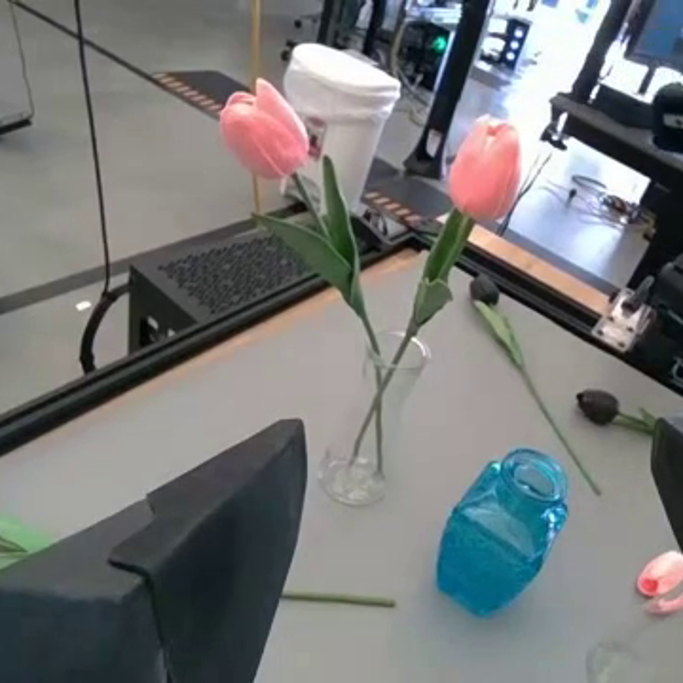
A hand sweeping in sideways from the right side of the frame would come level with which one first, the blue vase or the green leaf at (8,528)?
the blue vase
Measuring how far the blue vase is from the green leaf, with the tape's end hooked on the green leaf, which way does the tape run across the photo: left or right?
right
